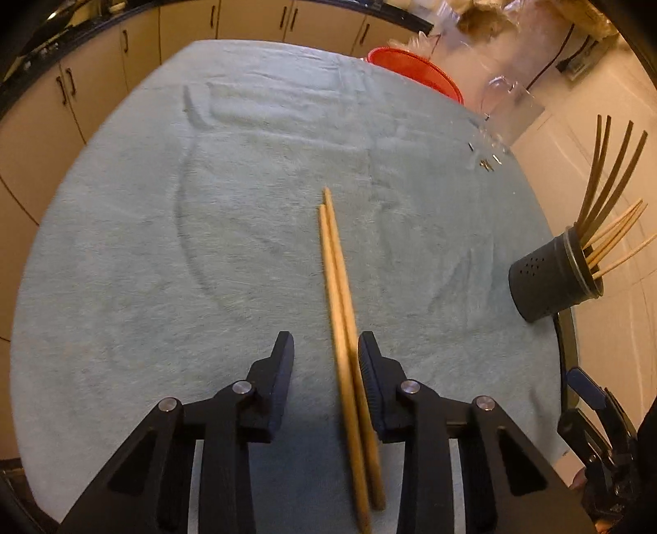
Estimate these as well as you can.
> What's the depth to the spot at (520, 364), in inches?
7.4 inches
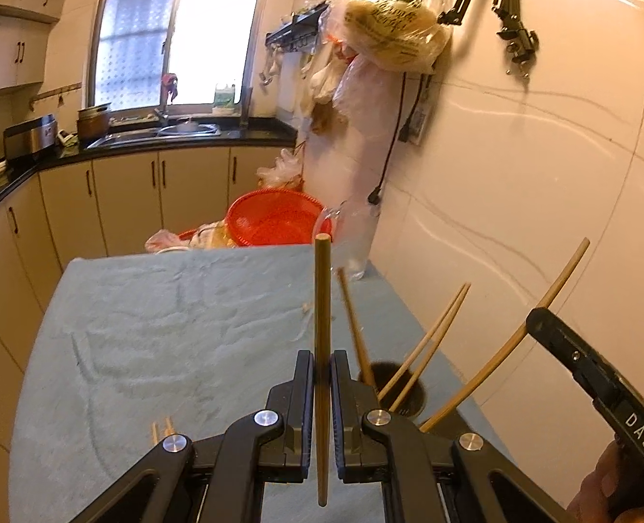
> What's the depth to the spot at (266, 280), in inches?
22.4 inches
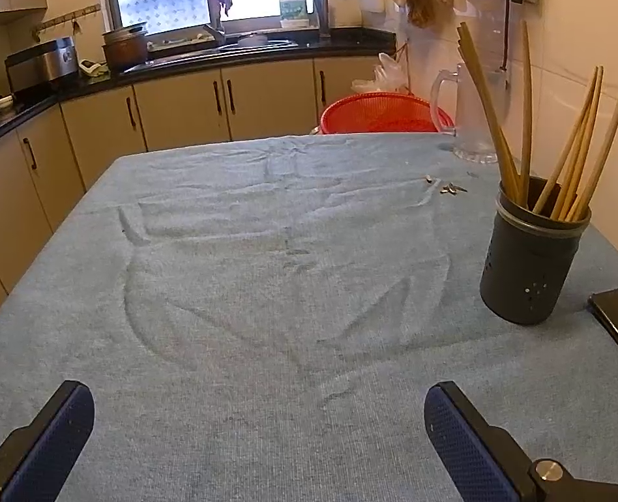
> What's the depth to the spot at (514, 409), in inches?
9.2 inches
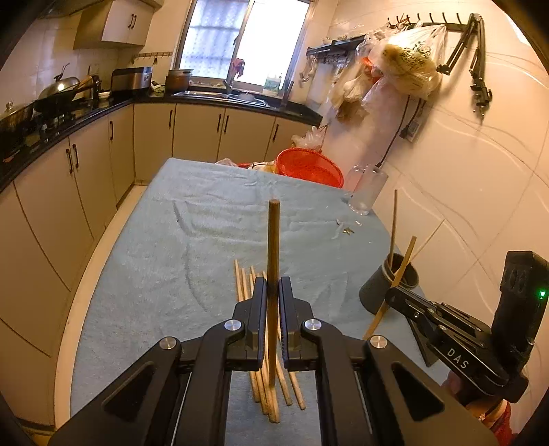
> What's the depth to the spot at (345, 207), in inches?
25.3 inches
